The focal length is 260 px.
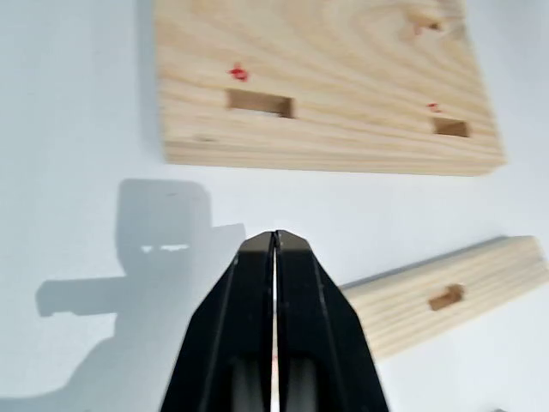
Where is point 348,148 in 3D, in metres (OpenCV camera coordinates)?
(0.044, -0.043, 0.154)

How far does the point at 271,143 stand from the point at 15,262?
0.131m

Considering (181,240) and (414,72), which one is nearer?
(181,240)

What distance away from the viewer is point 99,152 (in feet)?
0.436

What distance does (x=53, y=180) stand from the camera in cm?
12.5

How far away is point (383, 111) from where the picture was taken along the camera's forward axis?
16.7cm

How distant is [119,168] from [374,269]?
0.164m

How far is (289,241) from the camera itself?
8.4 cm

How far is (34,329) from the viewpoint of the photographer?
0.114m

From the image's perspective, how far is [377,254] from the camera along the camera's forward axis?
17.8 cm

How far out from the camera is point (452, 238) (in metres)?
0.203

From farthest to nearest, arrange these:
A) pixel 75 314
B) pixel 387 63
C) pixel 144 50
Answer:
pixel 387 63 → pixel 144 50 → pixel 75 314

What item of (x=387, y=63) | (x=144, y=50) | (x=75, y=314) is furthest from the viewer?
(x=387, y=63)

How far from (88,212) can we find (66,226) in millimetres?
11

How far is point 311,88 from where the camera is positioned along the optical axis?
0.150 meters

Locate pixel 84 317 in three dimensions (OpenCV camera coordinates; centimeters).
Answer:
(-8.8, 4.4, 12.0)

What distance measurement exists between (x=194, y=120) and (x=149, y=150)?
0.034 metres

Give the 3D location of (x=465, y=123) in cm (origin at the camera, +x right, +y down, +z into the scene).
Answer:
(14.2, -7.3, 19.4)

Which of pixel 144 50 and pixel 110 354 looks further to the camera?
pixel 144 50

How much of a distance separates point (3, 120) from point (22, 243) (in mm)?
60

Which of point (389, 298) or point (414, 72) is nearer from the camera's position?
point (389, 298)

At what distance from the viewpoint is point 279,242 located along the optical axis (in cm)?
8.4

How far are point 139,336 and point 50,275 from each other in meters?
0.049
